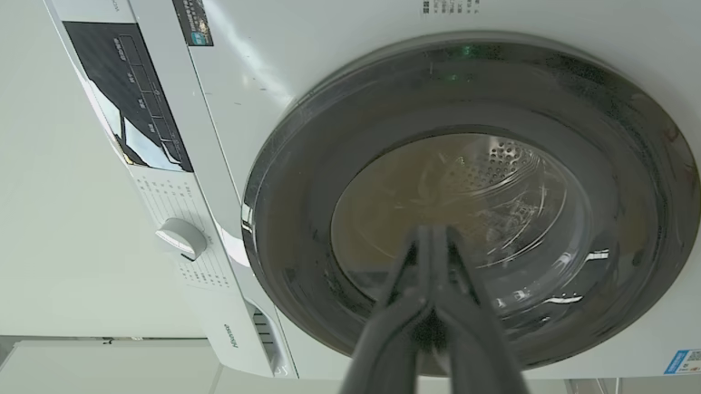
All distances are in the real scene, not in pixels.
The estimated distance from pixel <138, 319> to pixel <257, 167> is 4.9 feet.
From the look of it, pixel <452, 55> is 1.1 feet from the camera.
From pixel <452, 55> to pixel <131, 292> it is 5.1 feet.
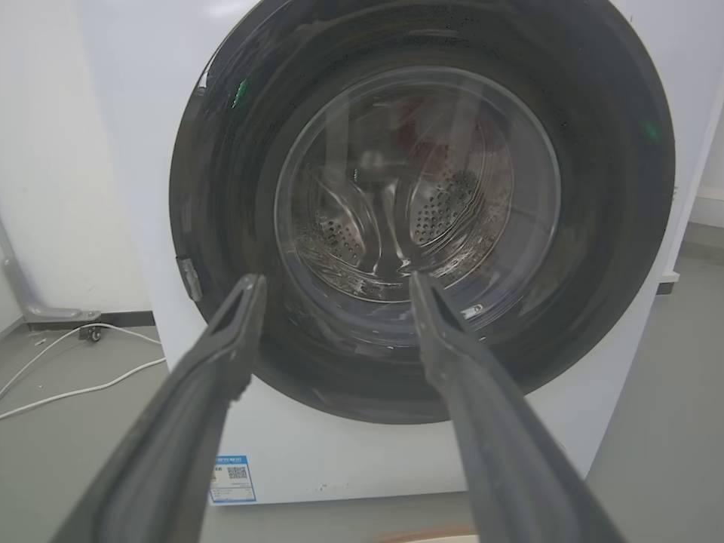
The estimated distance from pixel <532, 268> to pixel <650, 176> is 0.5 feet.
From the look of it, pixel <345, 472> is 1.9 feet from the camera.
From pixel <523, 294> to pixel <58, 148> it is 3.6 feet.
